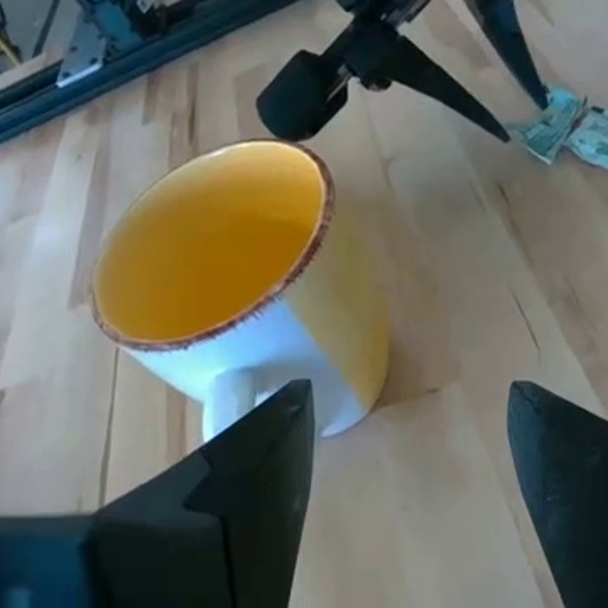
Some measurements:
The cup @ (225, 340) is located 6cm from the end effector's fingertips.
